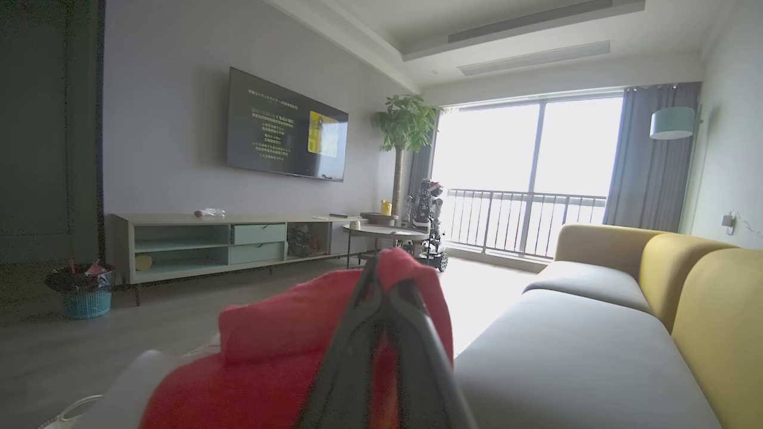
Question: If the potted tree shifted slightly left in the frame, would the horizontal distance between the potted tree and the low media console shrink?
Answer: yes

Question: Suppose a robot must pull the low media console, not push it, so it ends up further off-centre in the image. Which side of the low media console should the gripper hold, right or left?
Answer: left

Question: If the image is read out row by row starting from the top, is the wall-mounted television reached after the low media console?
Answer: no

Question: Cropping steadily from the right border, which object starts losing pixels first: the potted tree or the wall-mounted television?
Answer: the potted tree

Question: Would an on-camera flash light the low media console more strongly than the potted tree?
Answer: yes

